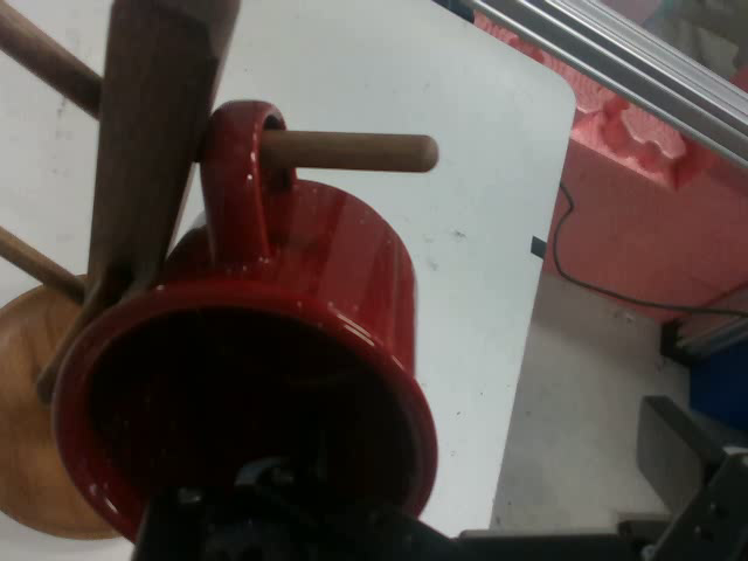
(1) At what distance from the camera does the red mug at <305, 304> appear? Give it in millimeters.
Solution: 158 millimeters
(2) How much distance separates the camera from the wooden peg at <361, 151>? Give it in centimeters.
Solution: 16.9 centimeters
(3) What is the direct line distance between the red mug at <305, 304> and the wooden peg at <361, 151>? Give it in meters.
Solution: 0.040 meters
